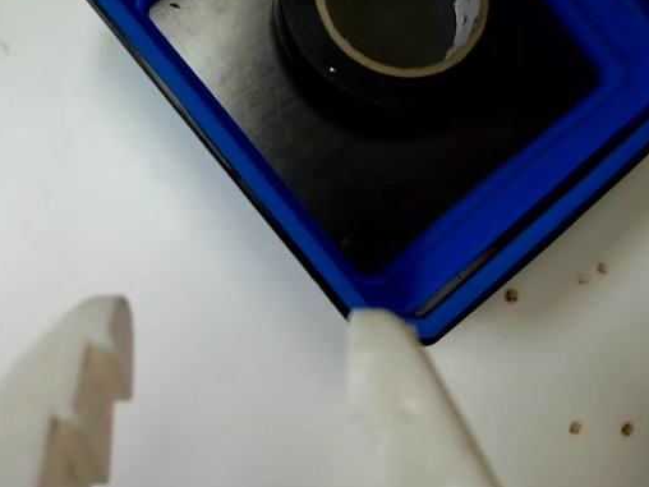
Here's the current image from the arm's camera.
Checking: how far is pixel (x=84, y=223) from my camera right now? 13 centimetres
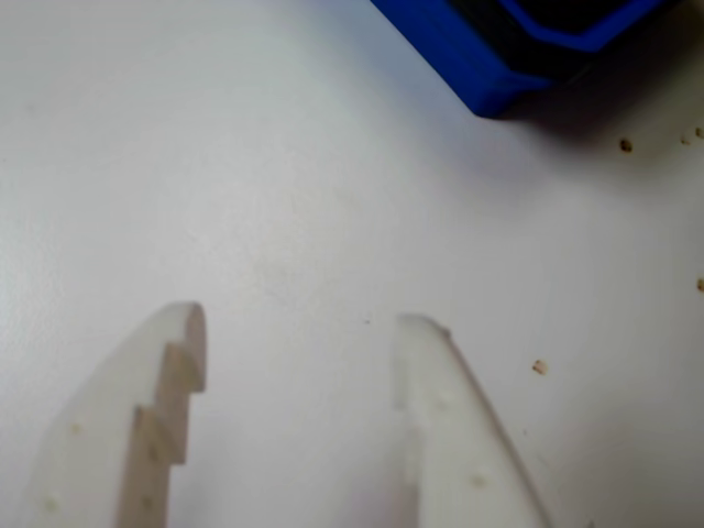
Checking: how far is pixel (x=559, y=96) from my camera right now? 27 centimetres
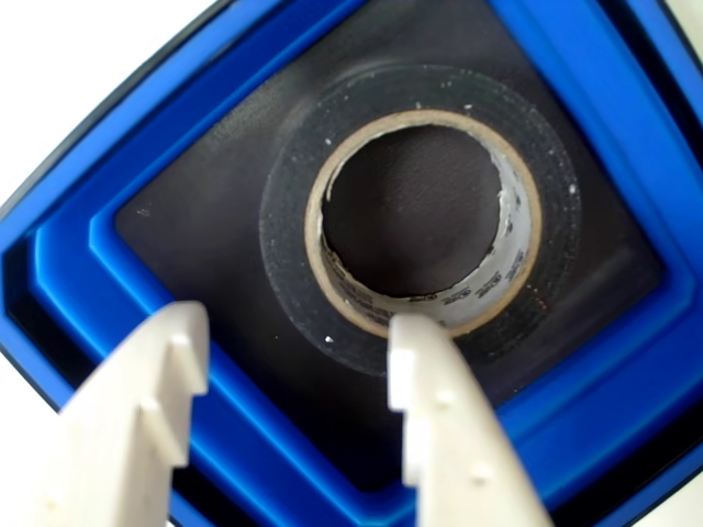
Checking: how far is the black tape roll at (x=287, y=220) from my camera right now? 11 centimetres
